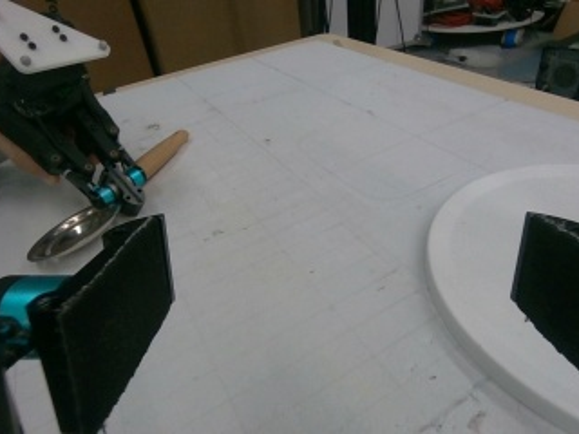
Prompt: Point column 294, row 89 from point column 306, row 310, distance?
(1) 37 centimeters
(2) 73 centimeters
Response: 1

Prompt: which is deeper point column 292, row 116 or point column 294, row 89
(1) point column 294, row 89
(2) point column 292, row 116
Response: 1

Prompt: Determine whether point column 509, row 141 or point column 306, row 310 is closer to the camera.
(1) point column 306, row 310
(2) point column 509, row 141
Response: 1

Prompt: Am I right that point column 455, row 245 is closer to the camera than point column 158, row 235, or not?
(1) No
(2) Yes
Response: 1

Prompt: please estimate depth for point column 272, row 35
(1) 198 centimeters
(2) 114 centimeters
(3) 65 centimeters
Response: 1

